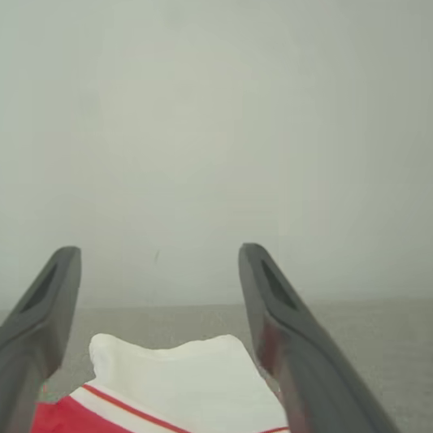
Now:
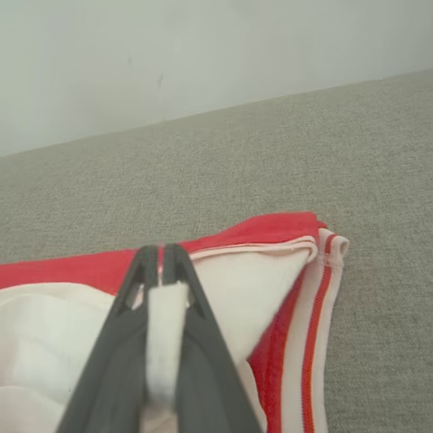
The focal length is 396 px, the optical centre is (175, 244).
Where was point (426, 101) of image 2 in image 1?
[405, 351]
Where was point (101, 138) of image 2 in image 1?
[102, 318]
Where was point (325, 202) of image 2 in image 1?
out of view
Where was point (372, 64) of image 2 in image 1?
[346, 277]
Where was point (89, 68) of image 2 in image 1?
[95, 236]
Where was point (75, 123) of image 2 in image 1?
hidden
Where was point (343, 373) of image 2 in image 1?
out of view
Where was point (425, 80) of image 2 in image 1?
[400, 322]
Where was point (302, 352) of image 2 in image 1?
out of view
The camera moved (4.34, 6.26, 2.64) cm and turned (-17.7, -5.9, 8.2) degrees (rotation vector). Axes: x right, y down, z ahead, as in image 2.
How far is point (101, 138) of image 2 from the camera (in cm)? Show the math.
Same point in image 1: (102, 318)
Lens distortion: small
Without the rotation = (102, 318) rotated by (17.7, 5.9, -8.2) degrees = (147, 201)
Disparity in y = 201 - 138 = 63 px
Pixels from centre = 201 - 244 = -43 px
Depth = (focal length * move down - pixels from centre * move ahead) / disparity = (396 * 6.26 - (-43) * 2.64) / 63 = (2478.96 - (-113.52)) / 63 = 2592.48 / 63 = 41.2 cm
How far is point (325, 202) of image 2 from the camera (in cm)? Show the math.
Same point in image 1: out of view, so can't triangulate
Estimated depth: about 21.6 cm
